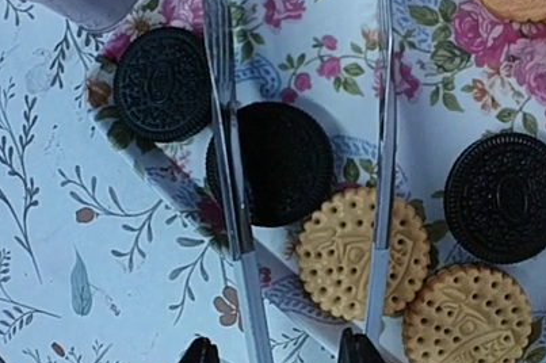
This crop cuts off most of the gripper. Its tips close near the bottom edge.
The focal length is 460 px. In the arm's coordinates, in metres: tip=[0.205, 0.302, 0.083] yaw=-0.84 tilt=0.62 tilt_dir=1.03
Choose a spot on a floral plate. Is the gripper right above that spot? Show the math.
Floral plate: pixel (477, 75)
Spot straight below the gripper: (314, 293)
Error right in the picture ≈ 0.063 m
Error up in the picture ≈ 0.076 m
Picture right, in the arm's axes = (cos(yaw), sin(yaw)) = (cos(-0.84), sin(-0.84)) = (0.667, -0.745)
Picture up, in the arm's axes = (-sin(yaw), cos(yaw)) = (0.745, 0.667)
Move = error right × picture right + error up × picture up = 0.063 × (0.667, -0.745) + 0.076 × (0.745, 0.667) = (0.099, 0.004) m
Goal = tip + move = (0.205, 0.302) + (0.099, 0.004) = (0.304, 0.306) m
Distance to move = √(0.099² + 0.004²) = 0.099 m
Lined up (within 0.02 m)? 0.099 ≥ 0.02, so no
